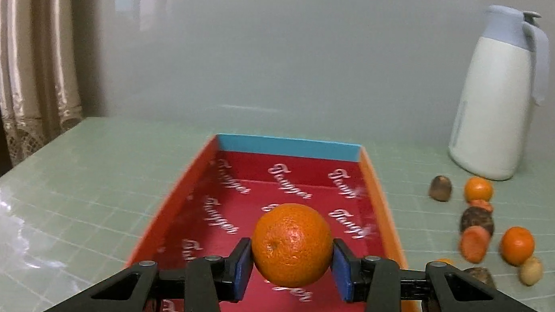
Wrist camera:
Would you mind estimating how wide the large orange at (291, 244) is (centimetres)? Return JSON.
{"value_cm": 3.7}
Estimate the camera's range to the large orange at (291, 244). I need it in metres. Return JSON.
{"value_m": 0.126}
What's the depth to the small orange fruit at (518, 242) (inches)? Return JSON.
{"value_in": 9.0}
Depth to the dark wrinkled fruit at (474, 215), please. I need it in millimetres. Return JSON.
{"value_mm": 277}
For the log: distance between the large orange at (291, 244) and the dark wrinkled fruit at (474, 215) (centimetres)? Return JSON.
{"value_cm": 24.7}
